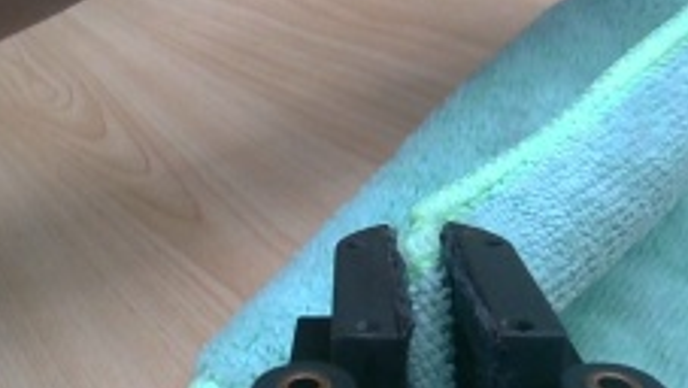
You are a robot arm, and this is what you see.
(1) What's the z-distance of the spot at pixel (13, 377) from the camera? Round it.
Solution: It's roughly 19cm from the lens.
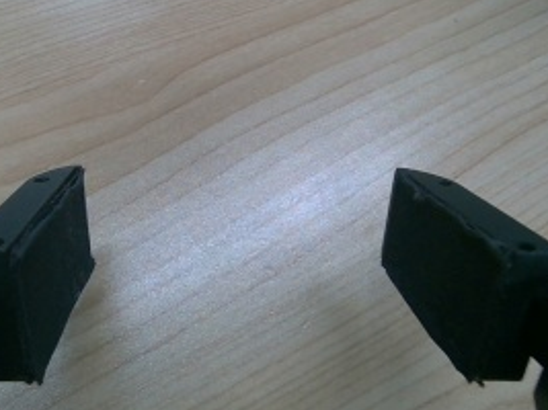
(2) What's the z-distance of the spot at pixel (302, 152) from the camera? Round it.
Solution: It's roughly 14cm from the lens.
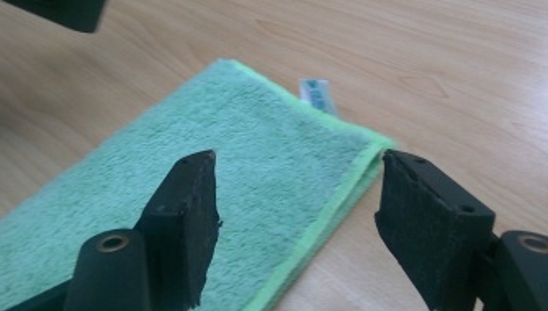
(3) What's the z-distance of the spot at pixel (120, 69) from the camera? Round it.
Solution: It's roughly 26cm from the lens.
